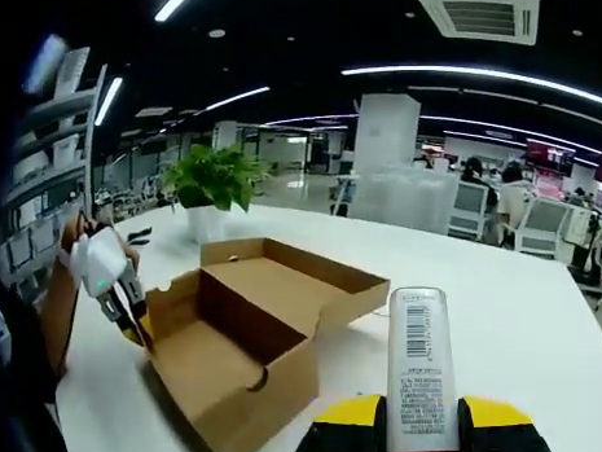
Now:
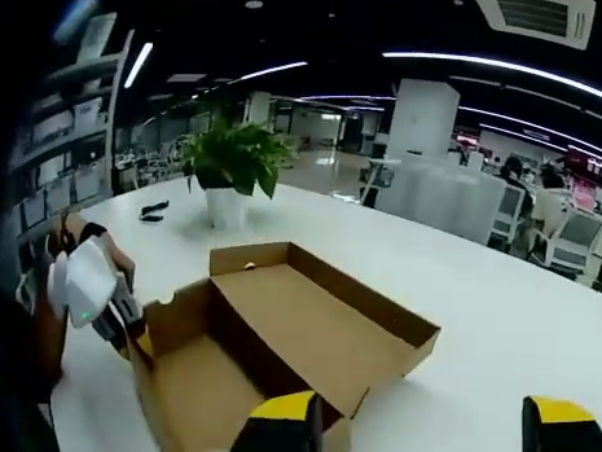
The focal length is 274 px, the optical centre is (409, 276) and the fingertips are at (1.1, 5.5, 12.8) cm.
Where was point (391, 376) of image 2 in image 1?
[346, 312]
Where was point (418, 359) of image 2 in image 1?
[370, 306]
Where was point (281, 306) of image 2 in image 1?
[260, 280]
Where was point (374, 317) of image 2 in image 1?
[334, 283]
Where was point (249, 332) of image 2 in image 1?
[238, 300]
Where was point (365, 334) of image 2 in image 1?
[327, 294]
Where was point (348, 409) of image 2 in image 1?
[310, 331]
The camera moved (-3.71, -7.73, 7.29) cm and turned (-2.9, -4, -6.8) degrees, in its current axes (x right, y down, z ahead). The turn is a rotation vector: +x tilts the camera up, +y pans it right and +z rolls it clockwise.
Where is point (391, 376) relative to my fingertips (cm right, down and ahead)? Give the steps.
Match in image 1: (346, 312)
Lens distortion: small
Without the rotation = (346, 312) rotated by (2.9, 4, 6.8) degrees = (363, 291)
Parallax in y = 291 - 376 = -85 px
Pixels from centre = 291 - 276 = 15 px
Depth = (focal length · move down - pixels from centre · move ahead) / parallax = (274 · (-7.73) - 15 · 7.29) / (-85) = (-2118.02 - 109.35) / (-85) = -2227.37 / (-85) = 26.2 cm
Right of the camera ≈ -1.8 cm
Down from the camera ≈ 10.0 cm
Offset = (right, down, depth) - fingertips = (-1.8, 10.0, 26.2) - (1.1, 5.5, 12.8) = (-2.9, 4.5, 13.4) cm
Between the fingers? no
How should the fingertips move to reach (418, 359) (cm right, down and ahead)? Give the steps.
Match in image 1: (370, 306)
Lens distortion: small
Without the rotation = (370, 306) rotated by (2.9, 4, 6.8) degrees = (387, 288)
Parallax in y = 288 - 359 = -71 px
Pixels from centre = 288 - 276 = 12 px
Depth = (focal length · move down - pixels from centre · move ahead) / parallax = (274 · (-7.73) - 12 · 7.29) / (-71) = (-2118.02 - 87.48) / (-71) = -2205.5 / (-71) = 31.1 cm
Right of the camera ≈ 1.1 cm
Down from the camera ≈ 9.7 cm
Offset = (right, down, depth) - fingertips = (1.1, 9.7, 31.1) - (1.1, 5.5, 12.8) = (0.0, 4.2, 18.3) cm
Between the fingers? no
